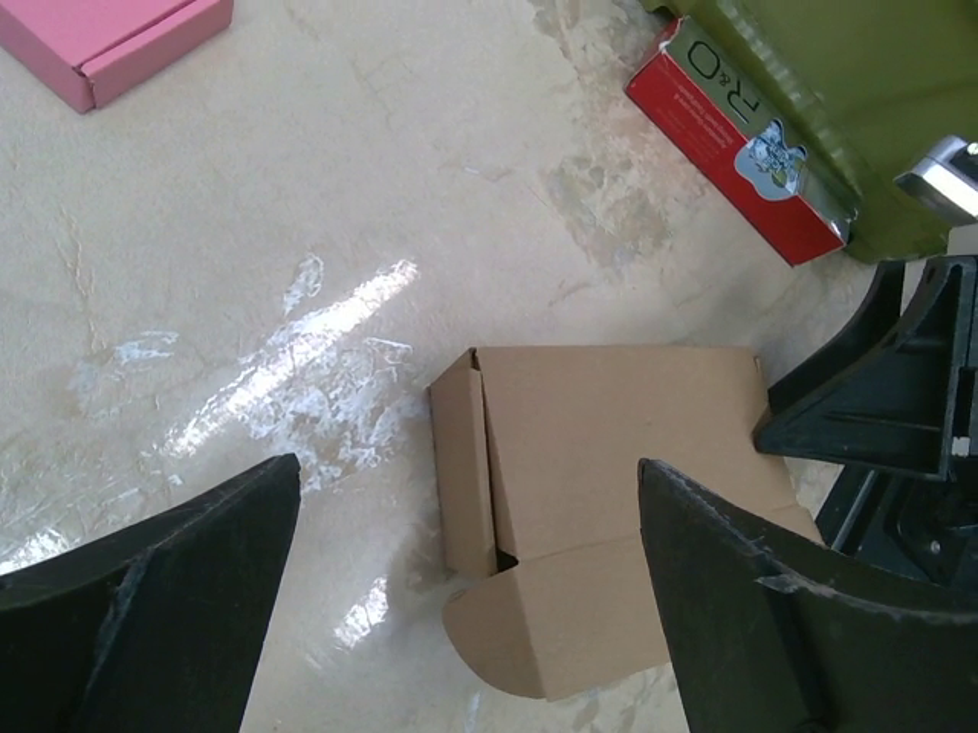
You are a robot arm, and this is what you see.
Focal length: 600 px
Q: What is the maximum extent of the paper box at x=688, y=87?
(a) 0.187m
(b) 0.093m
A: (a)
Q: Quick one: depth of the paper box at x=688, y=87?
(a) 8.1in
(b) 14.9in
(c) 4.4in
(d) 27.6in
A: (b)
